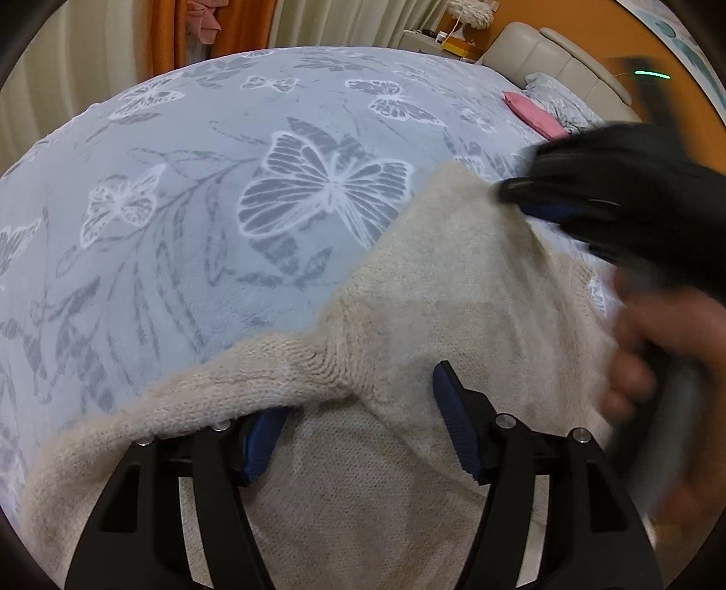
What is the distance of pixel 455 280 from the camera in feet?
0.45

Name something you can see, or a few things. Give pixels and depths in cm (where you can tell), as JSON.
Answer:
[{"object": "rumpled grey cover", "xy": [558, 100], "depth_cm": 73.9}, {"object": "cream knit sweater", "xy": [453, 295], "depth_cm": 13.4}, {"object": "blue-grey butterfly blanket", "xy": [204, 150], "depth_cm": 15.9}, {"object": "nightstand", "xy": [431, 41]}, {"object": "pink cloth", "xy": [531, 113], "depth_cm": 49.5}, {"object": "beige headboard", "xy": [558, 59]}]

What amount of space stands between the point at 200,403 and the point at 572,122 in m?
1.34

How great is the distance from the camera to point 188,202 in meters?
0.14

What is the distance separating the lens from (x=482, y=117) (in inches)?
14.57

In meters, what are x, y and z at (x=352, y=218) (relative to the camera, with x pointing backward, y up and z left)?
(-0.166, 0.046, 0.006)

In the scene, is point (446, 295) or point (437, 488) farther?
point (446, 295)

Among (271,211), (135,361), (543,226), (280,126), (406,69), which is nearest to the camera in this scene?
(135,361)

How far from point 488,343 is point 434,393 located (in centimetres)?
4.4

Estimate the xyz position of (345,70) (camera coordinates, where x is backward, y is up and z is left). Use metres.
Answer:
(-0.303, 0.319, 0.024)

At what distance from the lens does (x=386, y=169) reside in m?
0.20

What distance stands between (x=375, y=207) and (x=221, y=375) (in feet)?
0.46

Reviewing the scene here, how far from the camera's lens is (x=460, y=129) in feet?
0.98

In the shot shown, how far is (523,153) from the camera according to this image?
1.167 ft

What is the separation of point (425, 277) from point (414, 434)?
0.07m

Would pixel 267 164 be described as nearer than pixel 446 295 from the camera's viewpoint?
No

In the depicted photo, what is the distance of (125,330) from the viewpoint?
96 millimetres

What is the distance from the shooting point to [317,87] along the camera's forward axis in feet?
0.82
